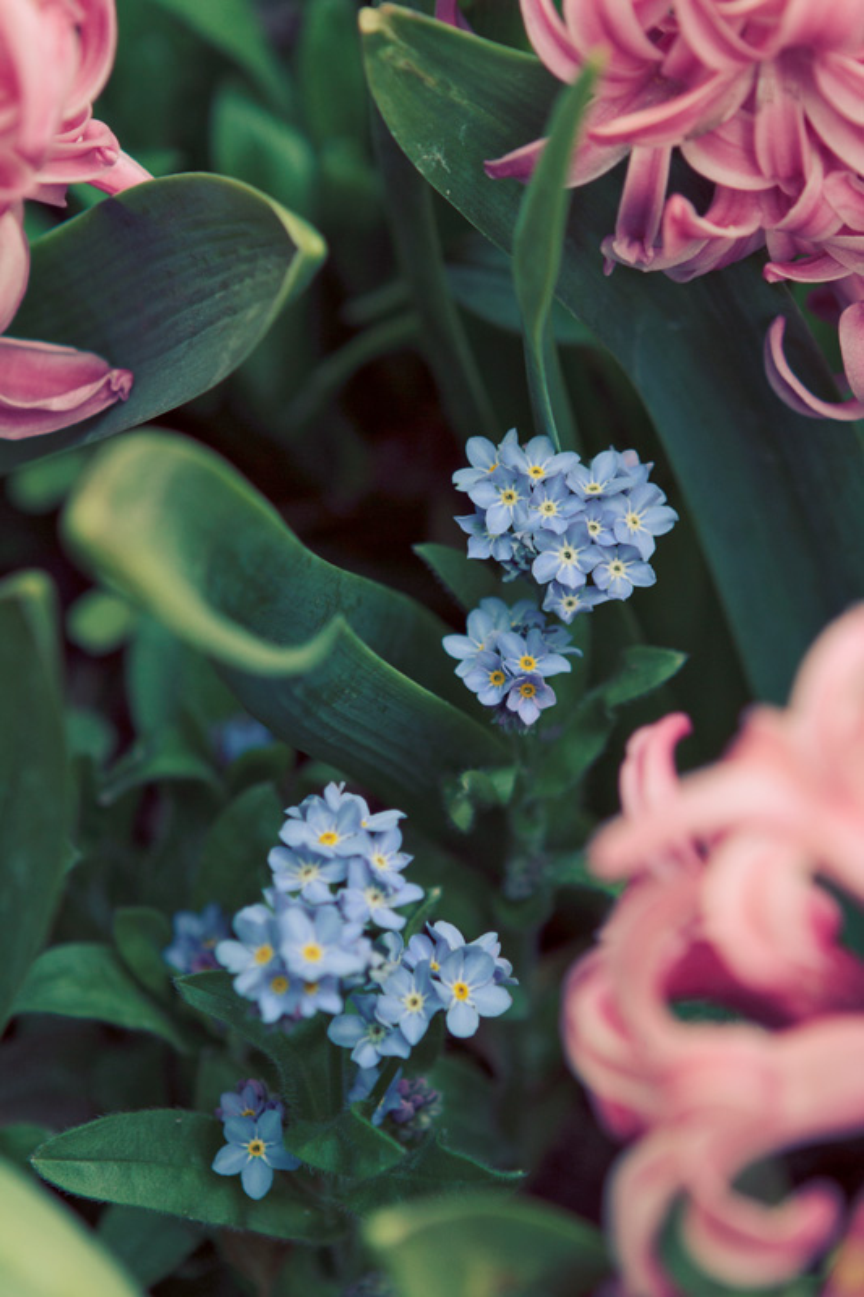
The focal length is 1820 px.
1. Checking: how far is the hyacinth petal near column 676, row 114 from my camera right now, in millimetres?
around 216 millimetres
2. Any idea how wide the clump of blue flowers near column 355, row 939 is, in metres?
around 0.032 metres
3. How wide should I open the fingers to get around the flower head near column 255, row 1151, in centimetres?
around 1.0 centimetres
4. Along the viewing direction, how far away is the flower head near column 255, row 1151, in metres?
around 0.232 metres
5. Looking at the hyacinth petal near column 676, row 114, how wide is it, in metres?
around 0.005 metres
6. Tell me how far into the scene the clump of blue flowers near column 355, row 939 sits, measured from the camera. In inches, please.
around 8.3 inches
